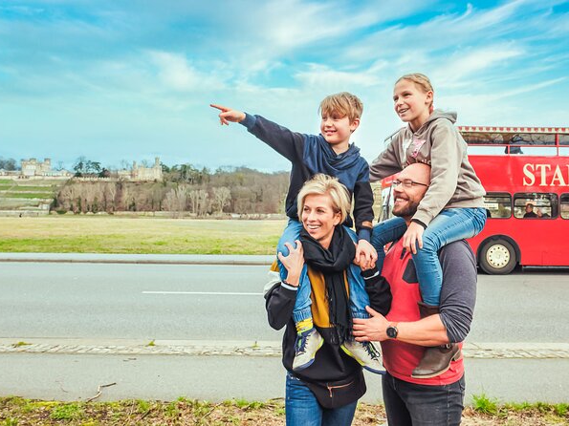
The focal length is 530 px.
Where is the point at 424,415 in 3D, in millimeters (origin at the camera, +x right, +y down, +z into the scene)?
(559, 809, 2125)

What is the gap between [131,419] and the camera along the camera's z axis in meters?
4.01

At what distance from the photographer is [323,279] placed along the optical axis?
7.43 ft

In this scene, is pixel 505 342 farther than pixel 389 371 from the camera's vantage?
Yes

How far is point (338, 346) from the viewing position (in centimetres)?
224

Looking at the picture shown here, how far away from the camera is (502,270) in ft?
45.4

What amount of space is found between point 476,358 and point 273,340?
255 cm

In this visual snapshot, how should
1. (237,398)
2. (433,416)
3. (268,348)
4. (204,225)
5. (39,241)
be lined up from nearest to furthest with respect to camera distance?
(433,416), (237,398), (268,348), (39,241), (204,225)

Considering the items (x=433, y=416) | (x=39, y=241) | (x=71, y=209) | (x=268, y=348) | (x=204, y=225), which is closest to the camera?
(x=433, y=416)

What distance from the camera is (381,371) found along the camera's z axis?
228 centimetres

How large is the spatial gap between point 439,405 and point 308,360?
55 centimetres

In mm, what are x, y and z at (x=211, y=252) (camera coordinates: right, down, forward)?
(-2586, 1413, 19024)

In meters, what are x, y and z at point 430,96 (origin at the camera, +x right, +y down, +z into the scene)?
(0.70, -0.55, 2.53)

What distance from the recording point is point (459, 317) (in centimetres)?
200

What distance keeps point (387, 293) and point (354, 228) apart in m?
0.48

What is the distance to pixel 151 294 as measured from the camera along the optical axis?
10672mm

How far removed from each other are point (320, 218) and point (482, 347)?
4871mm

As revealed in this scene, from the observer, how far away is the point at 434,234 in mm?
2122

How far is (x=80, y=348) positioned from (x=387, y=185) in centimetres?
1001

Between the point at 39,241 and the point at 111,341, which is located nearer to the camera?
the point at 111,341

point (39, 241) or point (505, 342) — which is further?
point (39, 241)

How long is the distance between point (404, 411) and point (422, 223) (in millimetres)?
830

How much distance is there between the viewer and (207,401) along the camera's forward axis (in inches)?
173
